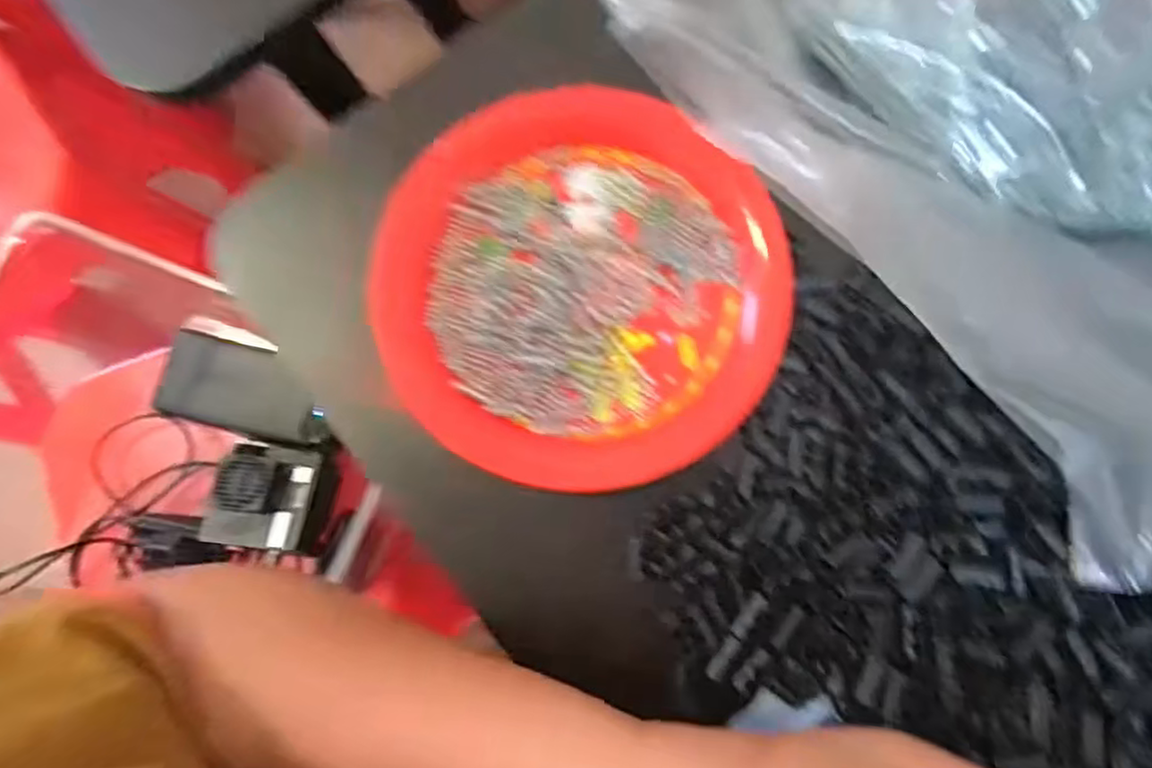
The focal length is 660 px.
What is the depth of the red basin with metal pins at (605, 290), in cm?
28.0
